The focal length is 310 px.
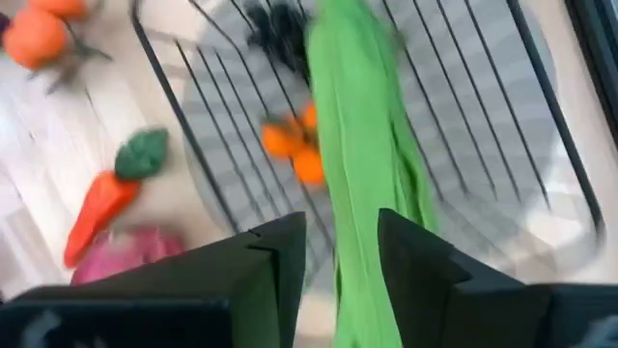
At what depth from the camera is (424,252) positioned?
74 mm

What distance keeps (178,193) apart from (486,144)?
1.083 ft

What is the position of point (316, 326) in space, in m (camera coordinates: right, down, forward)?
(0.006, 0.167, 0.346)

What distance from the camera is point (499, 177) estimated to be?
310 mm

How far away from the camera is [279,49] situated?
0.31m

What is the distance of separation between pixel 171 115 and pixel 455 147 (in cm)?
30.1

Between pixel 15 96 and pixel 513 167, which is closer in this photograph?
pixel 513 167

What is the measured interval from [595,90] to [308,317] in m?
0.36

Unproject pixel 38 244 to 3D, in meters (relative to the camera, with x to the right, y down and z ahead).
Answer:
(-0.339, 0.086, 0.386)

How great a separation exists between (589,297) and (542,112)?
328 mm

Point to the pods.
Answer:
(362, 145)

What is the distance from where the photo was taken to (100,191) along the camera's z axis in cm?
32.2

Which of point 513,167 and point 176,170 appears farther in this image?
point 176,170

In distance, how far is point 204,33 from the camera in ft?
1.07

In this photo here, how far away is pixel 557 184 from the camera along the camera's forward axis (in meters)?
0.30

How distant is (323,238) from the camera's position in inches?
12.98

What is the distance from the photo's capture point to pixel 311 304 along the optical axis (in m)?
0.34

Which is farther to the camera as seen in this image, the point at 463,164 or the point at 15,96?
the point at 15,96
